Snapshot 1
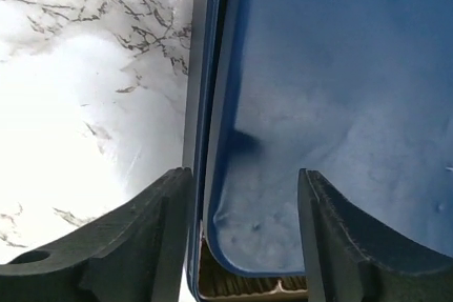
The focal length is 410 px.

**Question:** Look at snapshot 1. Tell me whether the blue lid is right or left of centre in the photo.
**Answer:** right

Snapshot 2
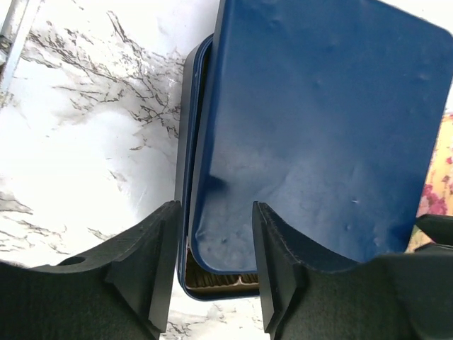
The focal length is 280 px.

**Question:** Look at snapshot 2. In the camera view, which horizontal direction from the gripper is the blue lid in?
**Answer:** right

